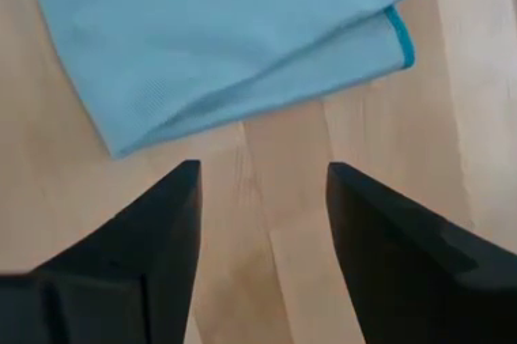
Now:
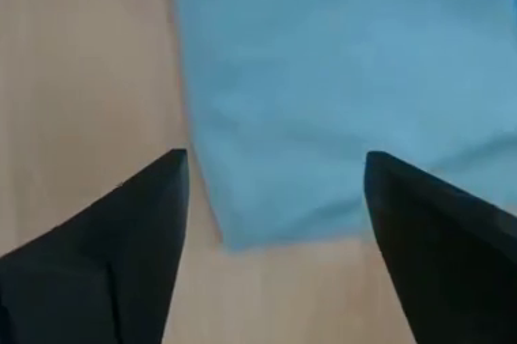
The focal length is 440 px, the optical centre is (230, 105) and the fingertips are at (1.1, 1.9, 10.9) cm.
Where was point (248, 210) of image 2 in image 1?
[125, 118]
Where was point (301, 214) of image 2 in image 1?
[177, 112]
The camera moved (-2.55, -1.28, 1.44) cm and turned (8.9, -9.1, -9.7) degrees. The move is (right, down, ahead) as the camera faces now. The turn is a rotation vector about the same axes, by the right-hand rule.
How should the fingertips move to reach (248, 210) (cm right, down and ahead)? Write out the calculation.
Same point in image 1: (125, 118)
Lens distortion: small
Without the rotation = (125, 118) rotated by (-8.9, 9.1, 9.7) degrees = (189, 174)
Parallax in x = 189 - 248 = -59 px
Pixels from centre = 189 - 230 = -41 px
Depth = (focal length * move right - pixels from centre * move ahead) / parallax = (440 * (-2.55) - (-41) * 1.44) / (-59) = (-1122 - (-59.04)) / (-59) = -1062.96 / (-59) = 18.0 cm
Right of the camera = (x - centre x) * depth / focal length = (248 - 230) * 18.0 / 440 = 0.7 cm
Down from the camera = (y - centre y) * depth / focal length = (210 - 105) * 18.0 / 440 = 4.3 cm
From the fingertips = (right, down, depth) - fingertips = (0.7, 4.3, 18.0) - (1.1, 1.9, 10.9) = (-0.4, 2.4, 7.1) cm
Between the fingers? no
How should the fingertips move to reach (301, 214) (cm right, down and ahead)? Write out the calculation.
Same point in image 1: (177, 112)
Lens distortion: small
Without the rotation = (177, 112) rotated by (-8.9, 9.1, 9.7) degrees = (240, 177)
Parallax in x = 240 - 301 = -61 px
Pixels from centre = 240 - 230 = 10 px
Depth = (focal length * move right - pixels from centre * move ahead) / parallax = (440 * (-2.55) - 10 * 1.44) / (-61) = (-1122 - 14.4) / (-61) = -1136.4 / (-61) = 18.6 cm
Right of the camera = (x - centre x) * depth / focal length = (301 - 230) * 18.6 / 440 = 3.0 cm
Down from the camera = (y - centre y) * depth / focal length = (214 - 105) * 18.6 / 440 = 4.6 cm
From the fingertips = (right, down, depth) - fingertips = (3.0, 4.6, 18.6) - (1.1, 1.9, 10.9) = (1.9, 2.7, 7.7) cm
Between the fingers? no
